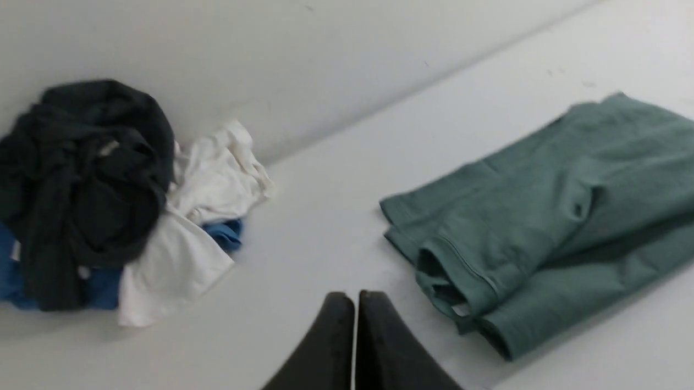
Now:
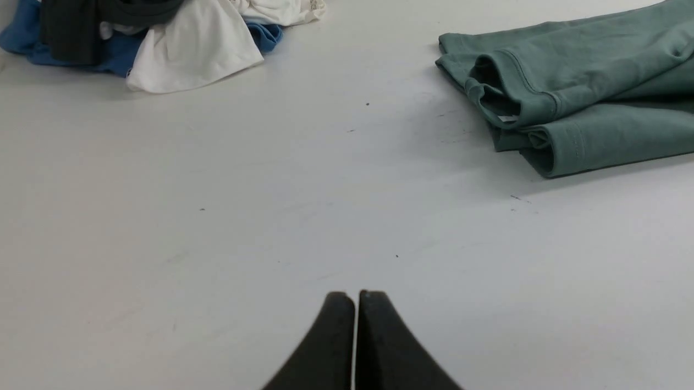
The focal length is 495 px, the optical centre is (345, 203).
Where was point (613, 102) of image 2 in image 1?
[543, 268]
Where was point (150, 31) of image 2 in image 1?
[126, 267]
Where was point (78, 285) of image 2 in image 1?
out of view
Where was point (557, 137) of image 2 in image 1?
[506, 332]
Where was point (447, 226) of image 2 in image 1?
out of view
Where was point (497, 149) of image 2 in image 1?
[460, 332]
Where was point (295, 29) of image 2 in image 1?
[252, 213]
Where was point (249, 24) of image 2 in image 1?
[213, 234]
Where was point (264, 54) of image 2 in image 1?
[232, 254]
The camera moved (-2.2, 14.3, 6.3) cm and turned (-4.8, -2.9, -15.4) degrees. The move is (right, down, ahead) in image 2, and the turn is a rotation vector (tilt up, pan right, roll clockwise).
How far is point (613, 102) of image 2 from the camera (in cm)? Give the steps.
In image 1: (543, 268)
Lens distortion: small
Corrected for the turn = (543, 268) rotated by (4.8, 2.9, 15.4) degrees = (551, 281)
Disparity in y = 281 − 102 = 179 px
Pixels from centre = 281 − 203 = 78 px
Depth = (focal length × move down − pixels from centre × move ahead) / disparity = (495 × 14.3 − 78 × 6.3) / 179 = (7078.5 − 491.4) / 179 = 6587.1 / 179 = 36.8 cm
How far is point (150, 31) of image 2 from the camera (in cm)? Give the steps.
In image 1: (126, 267)
Lens distortion: small
Corrected for the turn = (126, 267) rotated by (4.8, 2.9, 15.4) degrees = (152, 169)
Disparity in y = 169 − 31 = 138 px
Pixels from centre = 169 − 203 = -34 px
Depth = (focal length × move down − pixels from centre × move ahead) / disparity = (495 × 14.3 − (-34) × 6.3) / 138 = (7078.5 − (-214.2)) / 138 = 7292.7 / 138 = 52.8 cm
